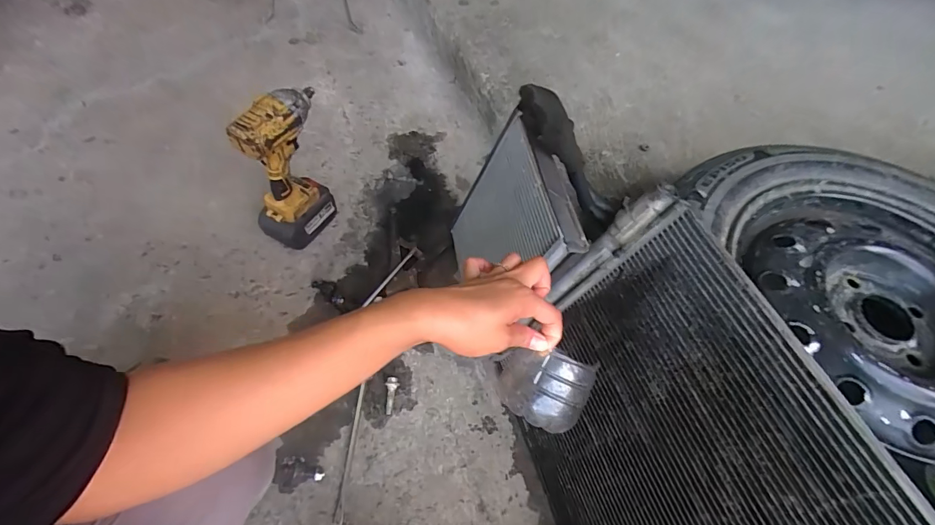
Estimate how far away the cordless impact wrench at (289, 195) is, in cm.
65.5
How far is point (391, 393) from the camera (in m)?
0.606
